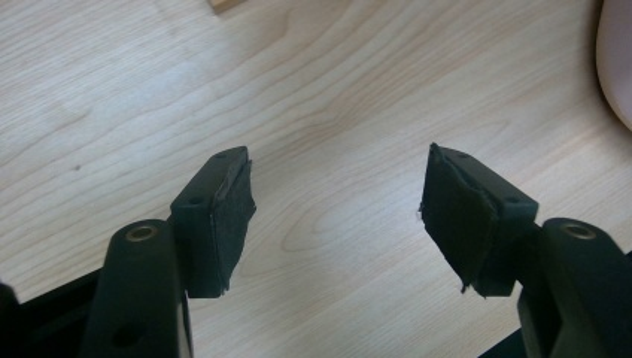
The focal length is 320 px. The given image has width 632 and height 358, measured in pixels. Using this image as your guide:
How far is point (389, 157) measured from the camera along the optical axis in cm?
21.1

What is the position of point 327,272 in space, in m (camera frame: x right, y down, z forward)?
(0.007, 0.059, 0.204)

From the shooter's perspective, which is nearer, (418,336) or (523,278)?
(523,278)

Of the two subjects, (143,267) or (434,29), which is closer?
(143,267)

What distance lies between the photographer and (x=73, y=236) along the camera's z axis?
0.612 feet

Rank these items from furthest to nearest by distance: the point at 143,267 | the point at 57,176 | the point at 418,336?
1. the point at 418,336
2. the point at 57,176
3. the point at 143,267

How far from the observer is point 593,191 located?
0.755 feet

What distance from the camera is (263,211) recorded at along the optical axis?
0.657 ft

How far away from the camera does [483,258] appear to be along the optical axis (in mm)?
78

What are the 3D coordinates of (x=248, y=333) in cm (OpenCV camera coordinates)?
(-4.2, 9.4, 19.7)

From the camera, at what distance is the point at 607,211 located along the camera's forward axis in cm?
23.1

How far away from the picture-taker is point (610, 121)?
23.3cm

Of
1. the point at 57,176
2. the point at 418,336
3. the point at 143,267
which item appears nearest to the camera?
the point at 143,267

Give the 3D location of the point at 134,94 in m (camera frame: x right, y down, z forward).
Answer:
(-0.109, -0.051, 0.193)

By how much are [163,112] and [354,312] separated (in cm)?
17.1

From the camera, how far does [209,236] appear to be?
0.077 metres

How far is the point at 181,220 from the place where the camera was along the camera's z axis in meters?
0.076

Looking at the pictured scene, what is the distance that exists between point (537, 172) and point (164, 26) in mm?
264

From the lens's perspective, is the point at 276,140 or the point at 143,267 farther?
the point at 276,140

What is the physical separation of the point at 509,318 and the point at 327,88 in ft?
0.647

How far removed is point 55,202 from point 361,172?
0.598ft

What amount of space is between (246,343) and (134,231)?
5.99 inches

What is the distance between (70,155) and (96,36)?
7.3 cm
